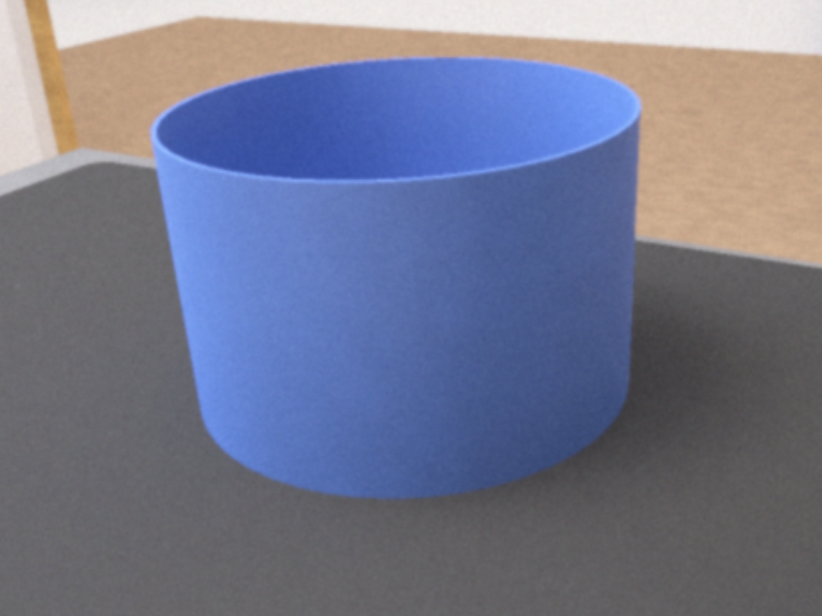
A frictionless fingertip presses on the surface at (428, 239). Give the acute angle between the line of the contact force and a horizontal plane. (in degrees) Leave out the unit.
0
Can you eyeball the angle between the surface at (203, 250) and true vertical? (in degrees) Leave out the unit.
0
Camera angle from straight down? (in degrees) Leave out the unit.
65
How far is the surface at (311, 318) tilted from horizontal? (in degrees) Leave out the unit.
90
